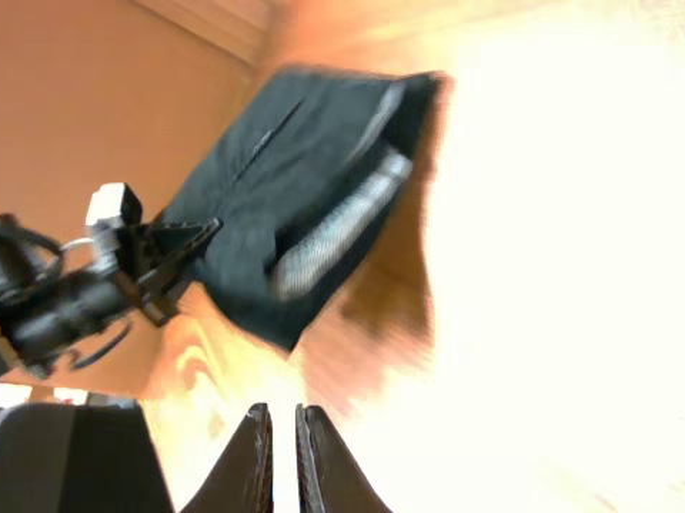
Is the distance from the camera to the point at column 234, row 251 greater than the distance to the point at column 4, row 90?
nope
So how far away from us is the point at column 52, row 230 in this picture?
about 73.2cm
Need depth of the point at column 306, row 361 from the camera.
about 48.5cm
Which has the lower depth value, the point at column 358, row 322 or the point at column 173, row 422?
the point at column 358, row 322
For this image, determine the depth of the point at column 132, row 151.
about 76.8cm
